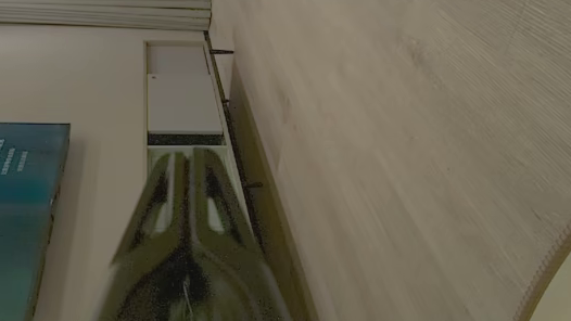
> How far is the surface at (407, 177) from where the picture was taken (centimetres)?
113.3 cm
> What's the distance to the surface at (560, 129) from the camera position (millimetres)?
732 mm
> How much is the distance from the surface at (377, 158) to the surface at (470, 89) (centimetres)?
38.3 cm
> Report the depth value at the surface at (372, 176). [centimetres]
129.0 cm
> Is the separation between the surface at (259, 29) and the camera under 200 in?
yes
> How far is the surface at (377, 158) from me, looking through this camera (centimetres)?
126.0 cm
